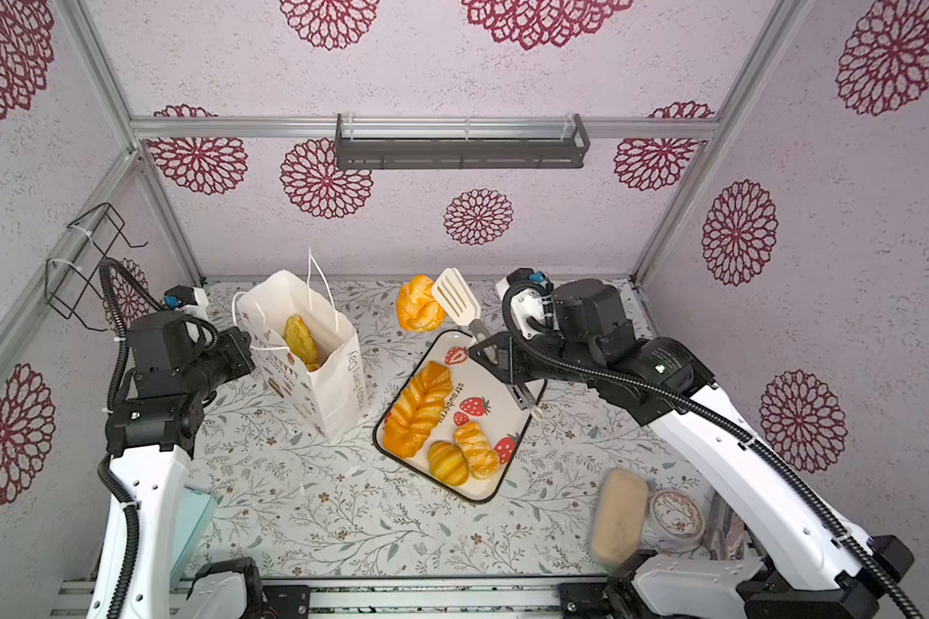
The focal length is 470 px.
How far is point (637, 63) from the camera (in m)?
0.87
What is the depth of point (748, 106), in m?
0.90
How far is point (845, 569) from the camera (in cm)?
38.3
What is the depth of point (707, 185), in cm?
102.3
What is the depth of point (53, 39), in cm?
76.1
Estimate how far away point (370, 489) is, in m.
0.89
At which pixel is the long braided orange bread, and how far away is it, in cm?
(414, 416), 95.5 cm
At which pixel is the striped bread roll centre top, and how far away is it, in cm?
(301, 343), 95.5 cm
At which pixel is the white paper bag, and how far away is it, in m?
(294, 330), 0.963 m
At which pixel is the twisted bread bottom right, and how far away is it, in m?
(482, 460), 0.882 m
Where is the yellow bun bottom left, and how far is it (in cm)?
(448, 463), 87.2 cm
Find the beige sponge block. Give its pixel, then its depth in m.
(618, 524), 0.804 m
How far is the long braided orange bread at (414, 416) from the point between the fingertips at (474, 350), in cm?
31.5
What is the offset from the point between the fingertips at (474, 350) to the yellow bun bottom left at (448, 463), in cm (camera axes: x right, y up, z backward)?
-2.0, -22.1, -18.3
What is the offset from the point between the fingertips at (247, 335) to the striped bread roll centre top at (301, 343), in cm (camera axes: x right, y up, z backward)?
4.2, -2.2, -21.0
